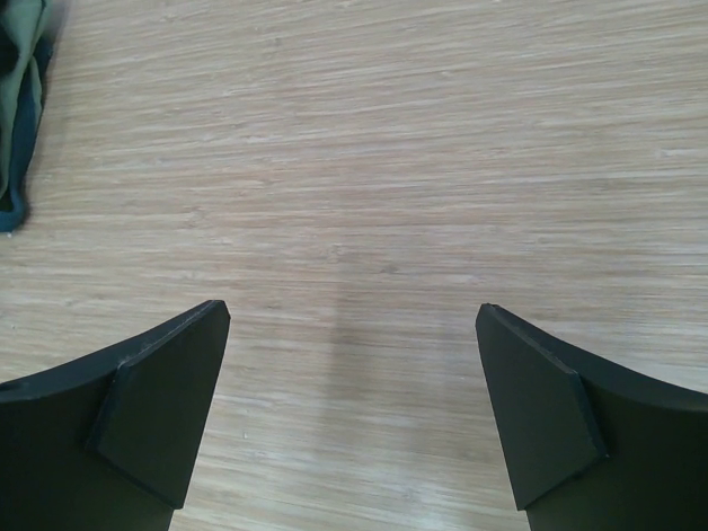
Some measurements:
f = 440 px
depth of point (559, 147)
Round it.
24 cm from the camera.
Is the camera closer to point (497, 73) than to point (26, 81)?
yep
Need the closer of point (383, 223) and point (456, 483) to the camera.
Point (456, 483) is the nearer one.
For this image, determine the depth of point (549, 123). Round it.
The depth is 24 cm.
Estimate the distance that separates point (497, 73) and point (549, 123). Round it.
I'd say 5 cm.
Tell me the distance from the viewpoint to point (24, 38). Round it.
Looks like 37 cm.
